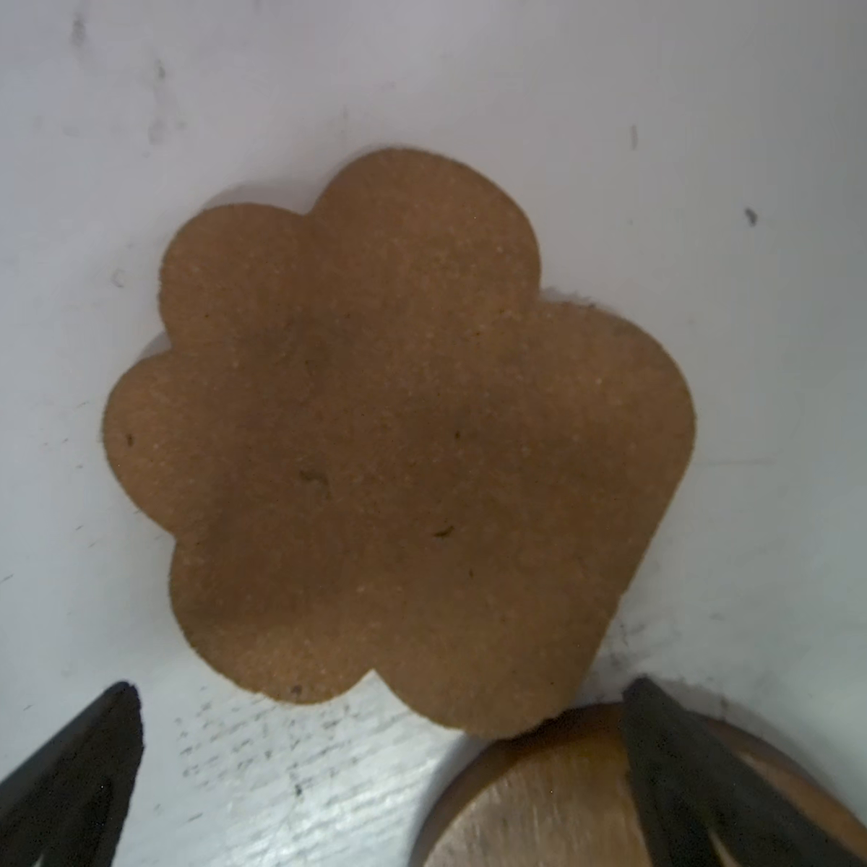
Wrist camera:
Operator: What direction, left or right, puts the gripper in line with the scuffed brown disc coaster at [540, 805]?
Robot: right
